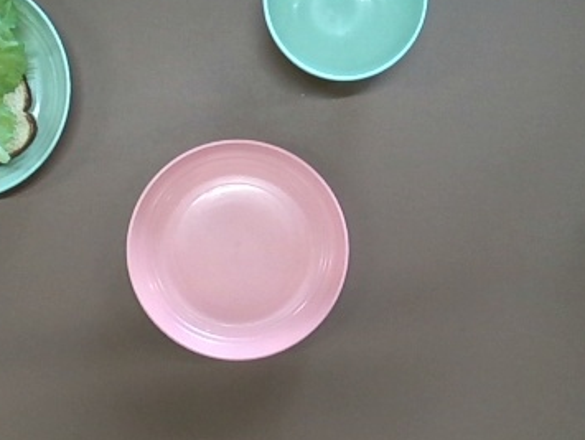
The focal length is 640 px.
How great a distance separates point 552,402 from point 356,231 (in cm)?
24.8

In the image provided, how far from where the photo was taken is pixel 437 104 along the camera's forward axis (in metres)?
0.601

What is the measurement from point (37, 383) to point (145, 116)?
273 millimetres

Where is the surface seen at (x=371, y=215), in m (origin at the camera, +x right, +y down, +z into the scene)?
(0.071, -0.004, 0.602)

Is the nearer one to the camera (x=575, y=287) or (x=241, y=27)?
(x=241, y=27)

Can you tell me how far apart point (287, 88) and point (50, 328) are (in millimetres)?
315

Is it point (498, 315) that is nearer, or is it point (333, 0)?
point (333, 0)

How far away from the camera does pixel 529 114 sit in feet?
1.998

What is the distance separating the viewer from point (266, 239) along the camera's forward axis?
0.585m

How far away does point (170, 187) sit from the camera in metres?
0.564

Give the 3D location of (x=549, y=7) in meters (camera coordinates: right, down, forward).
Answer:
(0.227, -0.189, 0.606)

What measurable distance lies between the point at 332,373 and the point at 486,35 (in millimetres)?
338

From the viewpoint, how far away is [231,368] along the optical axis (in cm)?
59.7

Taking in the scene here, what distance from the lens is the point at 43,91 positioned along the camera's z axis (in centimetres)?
56.1

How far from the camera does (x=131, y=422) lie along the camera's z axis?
59.0 centimetres

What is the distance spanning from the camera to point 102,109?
0.574 metres

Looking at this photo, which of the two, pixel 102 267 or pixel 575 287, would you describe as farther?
pixel 575 287

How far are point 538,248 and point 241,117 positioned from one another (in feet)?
0.979

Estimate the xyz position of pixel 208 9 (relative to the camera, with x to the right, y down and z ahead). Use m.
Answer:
(-0.077, -0.190, 0.578)

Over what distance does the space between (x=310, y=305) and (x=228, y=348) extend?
0.084m

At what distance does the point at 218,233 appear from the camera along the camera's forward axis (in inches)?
22.86
